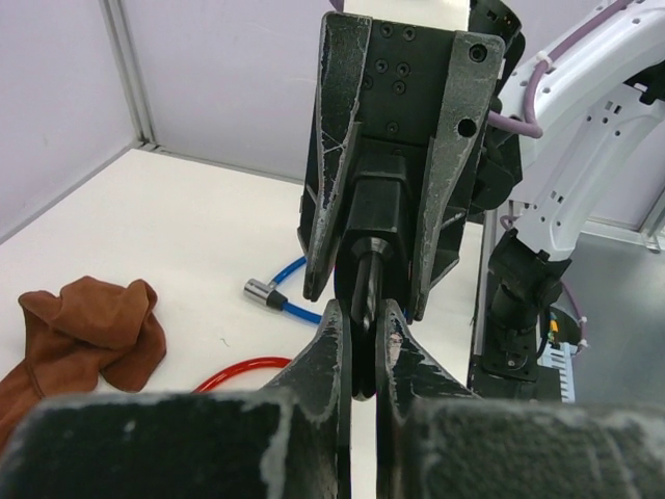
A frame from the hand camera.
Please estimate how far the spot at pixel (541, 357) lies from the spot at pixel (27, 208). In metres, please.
Around 0.818 m.

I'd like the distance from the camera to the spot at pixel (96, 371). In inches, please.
I'd say 20.7 in.

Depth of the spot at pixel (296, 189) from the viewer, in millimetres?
The camera is 839 mm from the spot at pixel (296, 189).

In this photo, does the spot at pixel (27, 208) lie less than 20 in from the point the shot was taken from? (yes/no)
No.

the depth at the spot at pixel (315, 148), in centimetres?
About 19.4 cm.

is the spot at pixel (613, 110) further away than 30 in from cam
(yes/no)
No.

